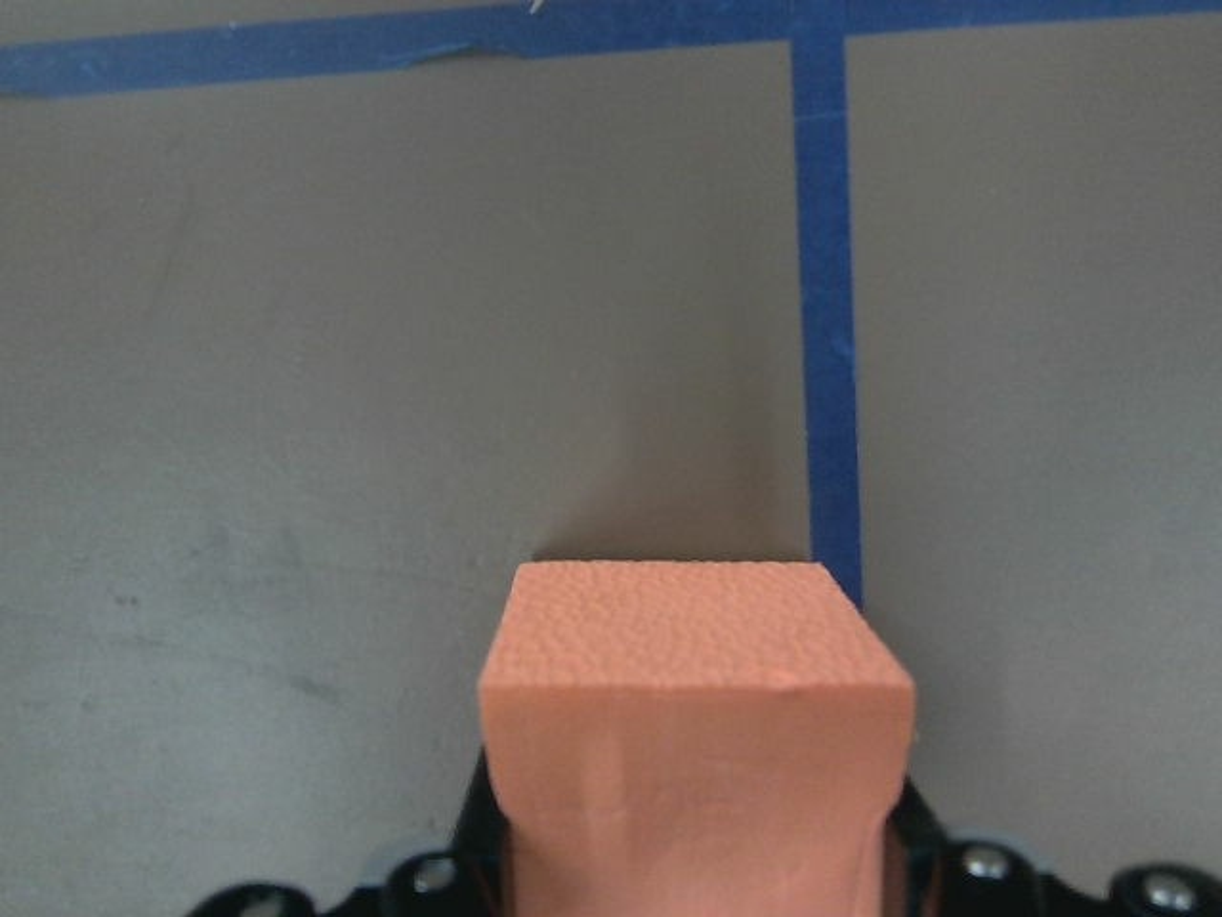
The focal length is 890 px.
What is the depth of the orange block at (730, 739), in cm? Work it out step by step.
True size ≈ 6.0 cm
Endpoints: (485, 739), (909, 739)
Size in the image = 909 − 485 = 424 px
Depth = focal length × true size / size in the image = 890 × 6.0 / 424 = 12.6 cm
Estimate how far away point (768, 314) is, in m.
0.169
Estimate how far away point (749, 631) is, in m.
0.142
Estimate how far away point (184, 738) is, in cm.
18.6
